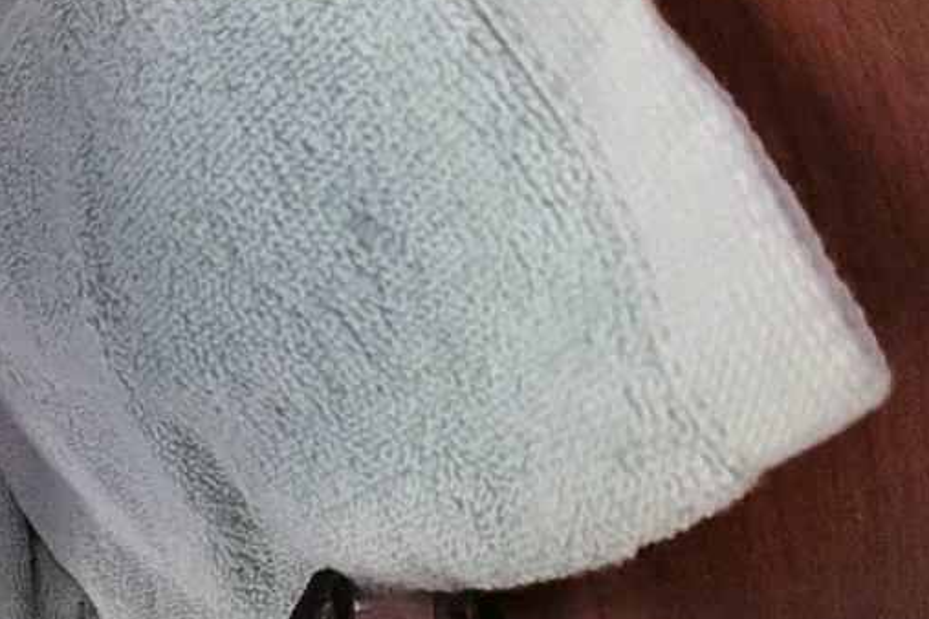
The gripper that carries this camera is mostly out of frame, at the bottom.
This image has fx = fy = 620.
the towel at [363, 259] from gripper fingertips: 5.7 centimetres.
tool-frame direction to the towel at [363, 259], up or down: Up.
